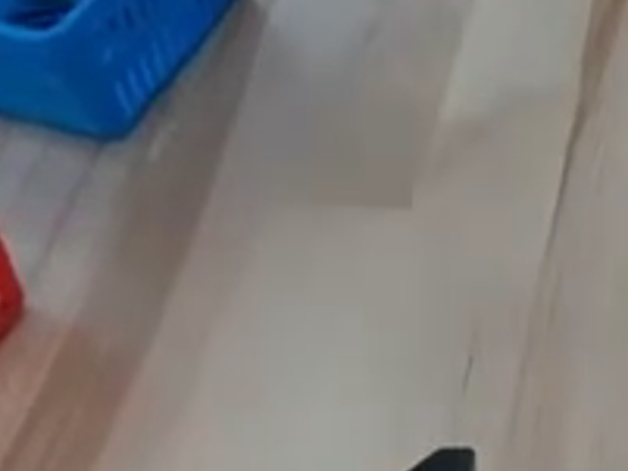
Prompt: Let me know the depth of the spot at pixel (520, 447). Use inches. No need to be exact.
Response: ~10 inches

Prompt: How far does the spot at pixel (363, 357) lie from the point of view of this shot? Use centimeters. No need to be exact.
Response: ~29 centimeters

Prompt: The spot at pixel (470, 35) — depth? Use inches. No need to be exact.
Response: ~14 inches

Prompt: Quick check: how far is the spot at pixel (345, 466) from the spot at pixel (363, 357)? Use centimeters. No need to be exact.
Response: ~3 centimeters

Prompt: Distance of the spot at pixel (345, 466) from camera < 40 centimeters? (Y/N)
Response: Y

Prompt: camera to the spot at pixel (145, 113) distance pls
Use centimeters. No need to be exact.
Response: ~38 centimeters

